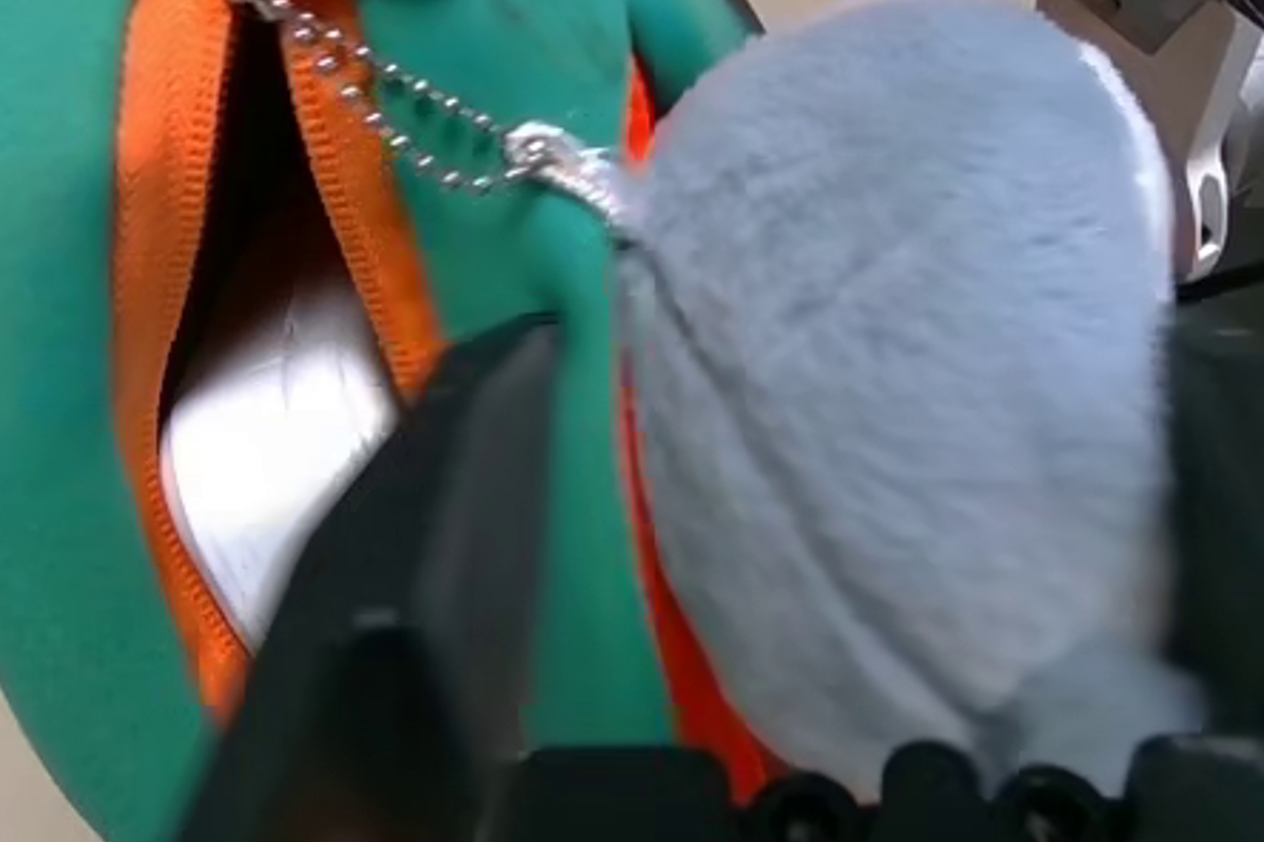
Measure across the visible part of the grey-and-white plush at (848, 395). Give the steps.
Physical size ≈ 4.8 cm
Endpoints: (637, 407), (1163, 378)
Size in pixels = √((1163 - 637)² + (407 - 378)²) = 527 px
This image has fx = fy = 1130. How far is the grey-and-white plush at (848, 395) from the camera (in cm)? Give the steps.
Depth = focal length · physical size / size in pixels = 1130 · 4.8 / 527 = 10.3 cm
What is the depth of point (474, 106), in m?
0.113
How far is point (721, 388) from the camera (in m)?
0.103
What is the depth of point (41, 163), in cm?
10.7
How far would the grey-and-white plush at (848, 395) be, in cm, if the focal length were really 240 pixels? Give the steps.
Depth = focal length · physical size / size in pixels = 240 · 4.8 / 527 = 2.2 cm
